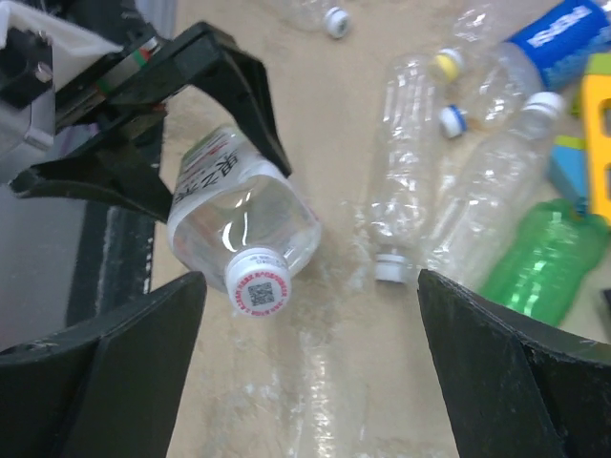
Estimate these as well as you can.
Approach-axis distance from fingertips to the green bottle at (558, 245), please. 8.3 centimetres in the pointing direction.
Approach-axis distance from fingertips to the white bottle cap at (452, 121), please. 23.6 centimetres in the pointing direction.
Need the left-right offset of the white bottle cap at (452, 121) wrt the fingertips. It comes to 13.7 centimetres right.
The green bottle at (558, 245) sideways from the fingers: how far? About 17.7 centimetres right, I think.
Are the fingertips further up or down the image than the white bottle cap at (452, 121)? In the image, the fingertips appear further down.
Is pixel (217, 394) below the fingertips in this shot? Yes.
